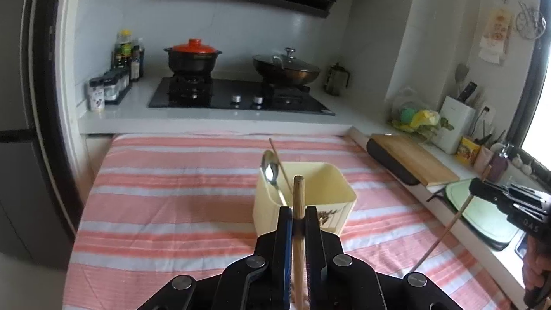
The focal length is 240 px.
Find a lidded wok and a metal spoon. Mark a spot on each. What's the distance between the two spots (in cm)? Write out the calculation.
Lidded wok: at (286, 68), depth ≈ 90.0 cm
Metal spoon: at (269, 171), depth ≈ 42.4 cm
Offset in the image plane ≈ 36.4 cm
Depth offset = 90.0 - 42.4 = 47.6 cm
Total distance = sqrt(offset in the image plane^2 + depth offset^2) = sqrt(36.4^2 + 47.6^2) = 59.9 cm
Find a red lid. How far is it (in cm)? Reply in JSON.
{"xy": [194, 47], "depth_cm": 80.8}
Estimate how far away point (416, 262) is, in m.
0.438
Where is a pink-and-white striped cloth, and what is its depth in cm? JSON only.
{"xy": [174, 206], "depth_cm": 43.5}
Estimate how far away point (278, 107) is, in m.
0.931
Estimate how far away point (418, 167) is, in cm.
68.7
